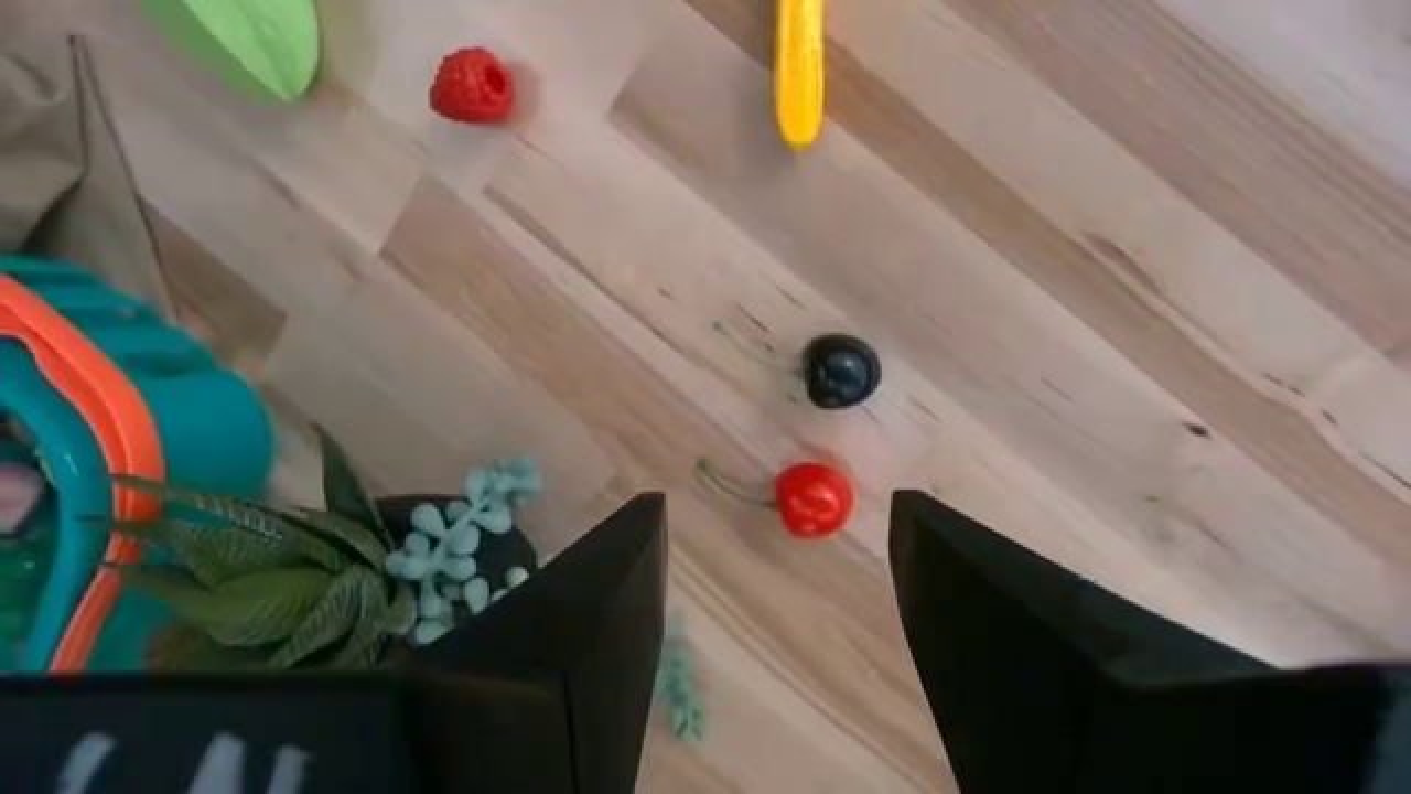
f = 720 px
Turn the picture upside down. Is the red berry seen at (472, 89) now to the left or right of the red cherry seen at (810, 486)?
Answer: right
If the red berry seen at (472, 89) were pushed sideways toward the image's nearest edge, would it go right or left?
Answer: left
